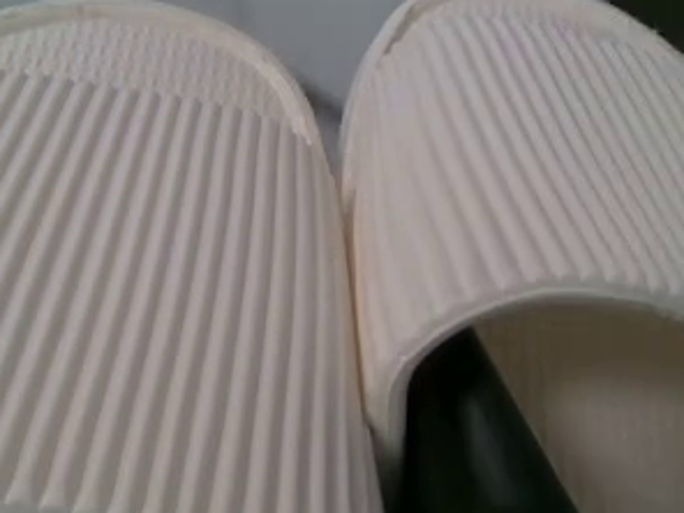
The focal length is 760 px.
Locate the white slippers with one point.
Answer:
[88,290]

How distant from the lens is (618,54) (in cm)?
13.3

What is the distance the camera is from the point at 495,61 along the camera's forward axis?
129 millimetres

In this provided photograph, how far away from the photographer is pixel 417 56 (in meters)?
0.138

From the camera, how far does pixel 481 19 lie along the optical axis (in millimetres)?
142

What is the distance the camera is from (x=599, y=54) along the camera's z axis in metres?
0.132

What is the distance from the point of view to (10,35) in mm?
141
